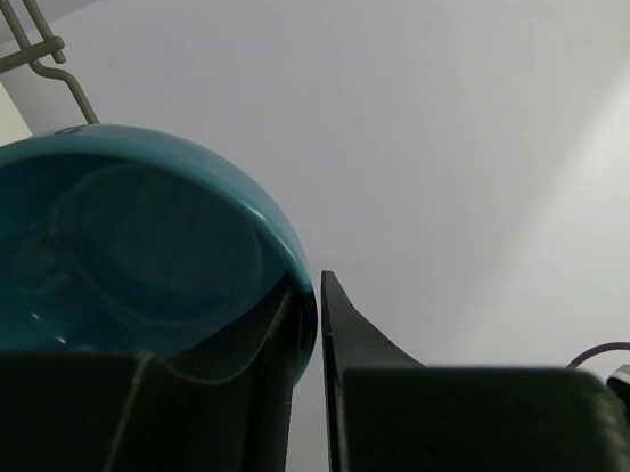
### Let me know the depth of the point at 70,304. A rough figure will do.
Somewhere near 16 cm.

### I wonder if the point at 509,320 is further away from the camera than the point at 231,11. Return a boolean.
true

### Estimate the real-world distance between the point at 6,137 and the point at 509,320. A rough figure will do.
It comes to 68 cm.

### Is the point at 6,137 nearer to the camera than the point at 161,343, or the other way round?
The point at 161,343 is nearer.

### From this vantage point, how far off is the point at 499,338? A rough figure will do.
68 cm, roughly.

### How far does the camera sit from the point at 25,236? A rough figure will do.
I'd estimate 15 cm.

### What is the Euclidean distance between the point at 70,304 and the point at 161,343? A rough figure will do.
It's about 4 cm.

